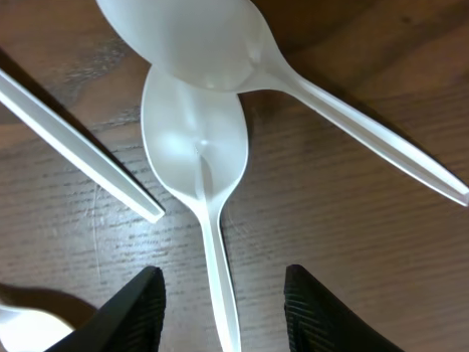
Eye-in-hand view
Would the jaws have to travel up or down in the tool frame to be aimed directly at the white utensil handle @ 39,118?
up
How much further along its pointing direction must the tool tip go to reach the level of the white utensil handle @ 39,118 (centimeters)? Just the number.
4.7
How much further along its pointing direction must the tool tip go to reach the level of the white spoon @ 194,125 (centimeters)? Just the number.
5.0
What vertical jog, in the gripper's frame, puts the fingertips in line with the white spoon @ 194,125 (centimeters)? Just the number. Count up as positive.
3.5
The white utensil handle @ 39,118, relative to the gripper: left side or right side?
left
